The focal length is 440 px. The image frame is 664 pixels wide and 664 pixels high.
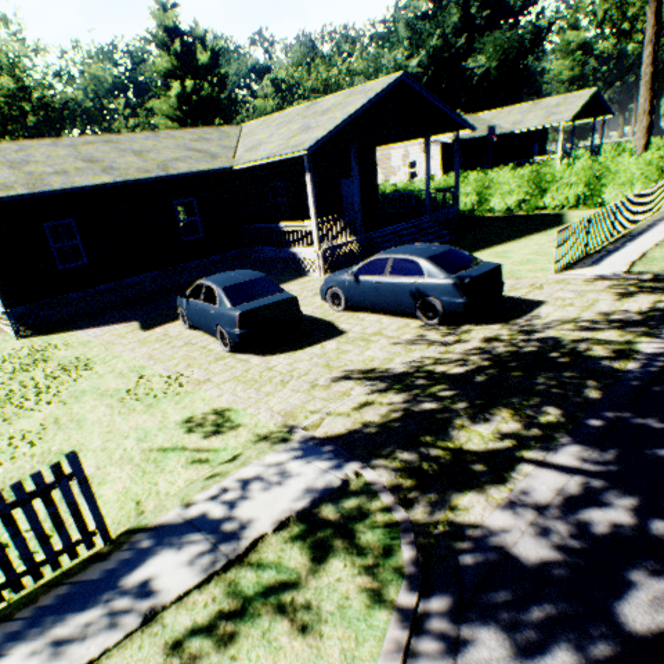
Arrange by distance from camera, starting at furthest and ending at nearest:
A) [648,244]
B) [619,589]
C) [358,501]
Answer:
[648,244]
[358,501]
[619,589]

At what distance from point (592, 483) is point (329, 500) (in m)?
2.99

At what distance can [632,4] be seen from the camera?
61989 mm

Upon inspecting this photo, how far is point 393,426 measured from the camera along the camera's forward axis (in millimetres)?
6672

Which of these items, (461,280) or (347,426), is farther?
(461,280)

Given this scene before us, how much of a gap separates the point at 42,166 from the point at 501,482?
17743mm

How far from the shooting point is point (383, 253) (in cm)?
1166

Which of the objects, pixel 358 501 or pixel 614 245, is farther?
pixel 614 245

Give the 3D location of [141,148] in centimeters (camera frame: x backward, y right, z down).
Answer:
(-1909, -821, -776)

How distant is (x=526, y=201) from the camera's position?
1028 inches

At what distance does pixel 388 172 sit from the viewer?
1609 inches

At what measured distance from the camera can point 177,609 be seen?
3868 mm

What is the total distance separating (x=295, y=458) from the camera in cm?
607

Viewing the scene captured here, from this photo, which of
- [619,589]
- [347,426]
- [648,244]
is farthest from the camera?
[648,244]

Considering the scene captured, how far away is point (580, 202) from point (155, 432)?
24.2 metres

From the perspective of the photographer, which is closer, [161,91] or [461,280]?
[461,280]

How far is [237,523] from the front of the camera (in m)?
4.91

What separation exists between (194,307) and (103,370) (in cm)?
284

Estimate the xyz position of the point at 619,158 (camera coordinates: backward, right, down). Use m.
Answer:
(-22.91, 13.15, -7.87)

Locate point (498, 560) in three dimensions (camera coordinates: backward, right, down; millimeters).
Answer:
(-4272, 1603, 2236)

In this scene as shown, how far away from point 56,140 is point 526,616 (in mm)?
22785

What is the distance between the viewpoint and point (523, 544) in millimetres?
4446

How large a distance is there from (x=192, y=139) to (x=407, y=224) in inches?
432
